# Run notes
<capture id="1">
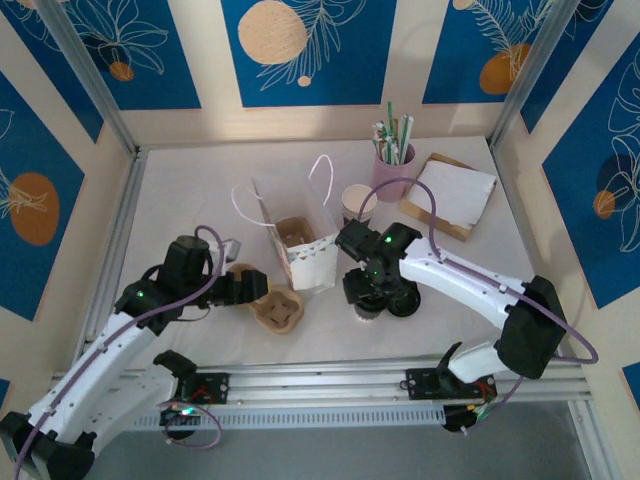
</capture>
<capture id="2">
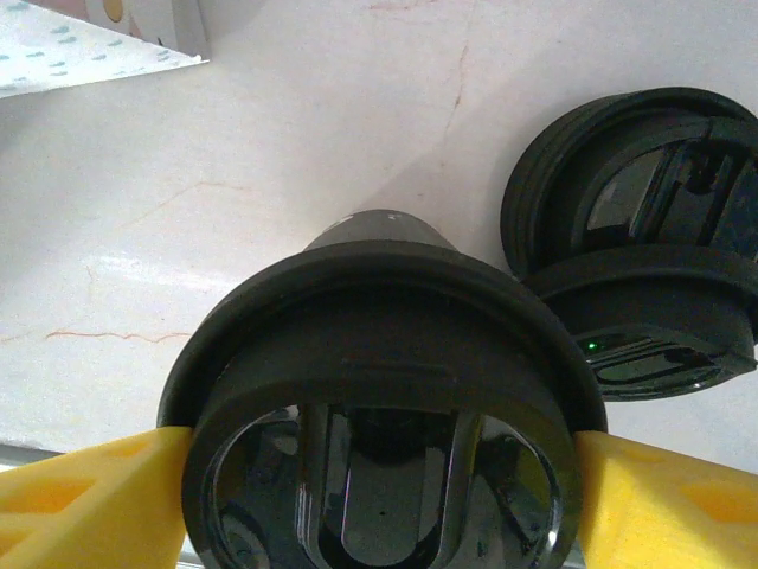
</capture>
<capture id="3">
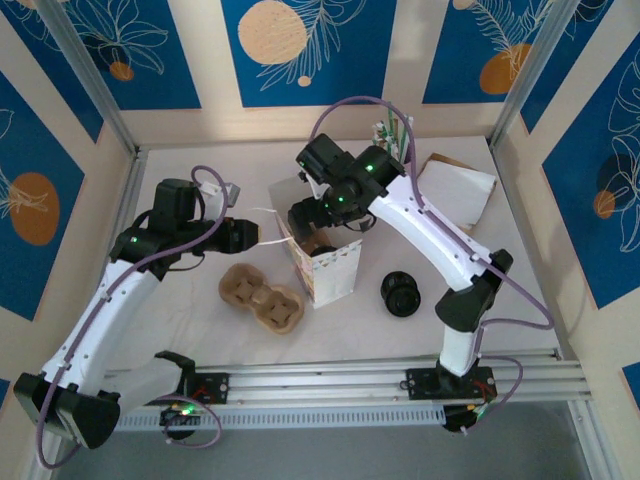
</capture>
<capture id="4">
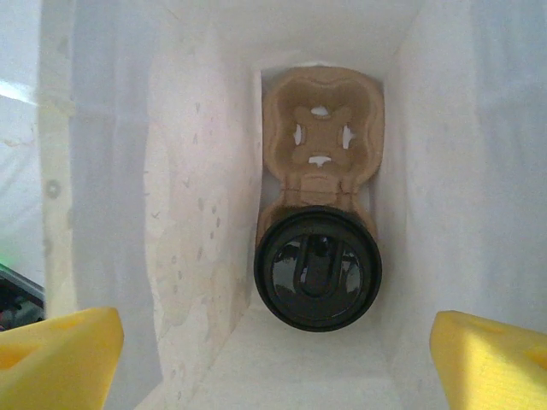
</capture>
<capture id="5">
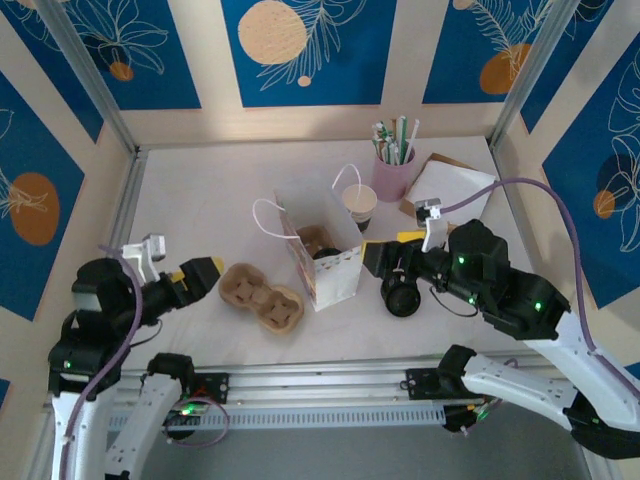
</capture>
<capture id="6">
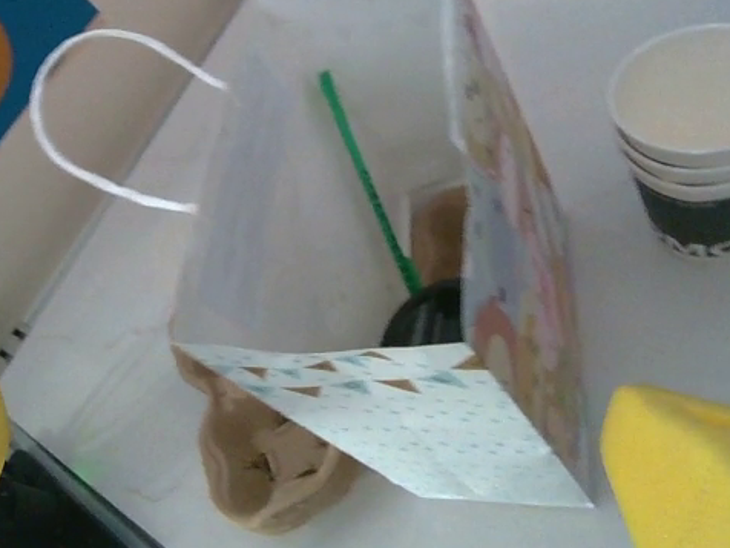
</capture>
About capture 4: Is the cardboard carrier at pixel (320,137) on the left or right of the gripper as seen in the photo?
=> Right
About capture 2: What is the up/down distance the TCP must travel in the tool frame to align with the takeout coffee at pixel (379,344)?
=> Up: 1.3 inches
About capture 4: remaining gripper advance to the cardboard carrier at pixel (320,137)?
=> 10.0 inches
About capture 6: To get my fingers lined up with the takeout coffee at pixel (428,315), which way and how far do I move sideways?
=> Right: 2.8 inches
